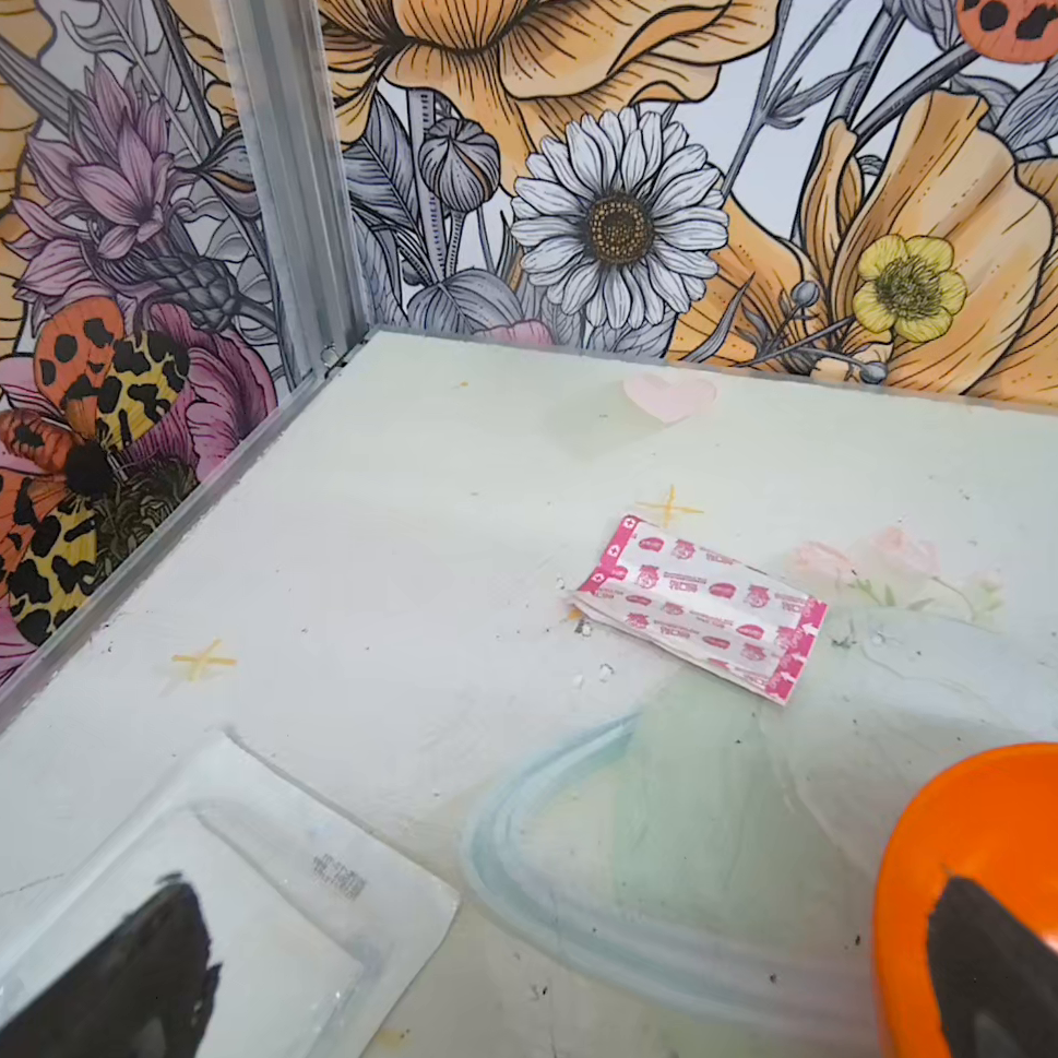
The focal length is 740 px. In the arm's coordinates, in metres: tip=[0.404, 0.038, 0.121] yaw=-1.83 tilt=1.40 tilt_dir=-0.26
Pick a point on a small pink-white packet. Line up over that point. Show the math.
Small pink-white packet: pixel (666, 590)
Going straight down, the gripper lands: below the picture
Error right in the picture ≈ 0.042 m
Error up in the picture ≈ 0.172 m
Picture right, in the arm's axes = (cos(yaw), sin(yaw)) = (cos(-1.83), sin(-1.83)) = (-0.256, -0.967)
Picture up, in the arm's axes = (-sin(yaw), cos(yaw)) = (0.967, -0.256)
Move = error right × picture right + error up × picture up = 0.042 × (-0.256, -0.967) + 0.172 × (0.967, -0.256) = (0.156, -0.085) m
New position = tip + move = (0.404, 0.038) + (0.156, -0.085) = (0.560, -0.047) m
Distance to move = √(0.156² + (-0.085)²) = 0.178 m
Lined up already (within 0.02 m)? 0.178 ≥ 0.02, so no
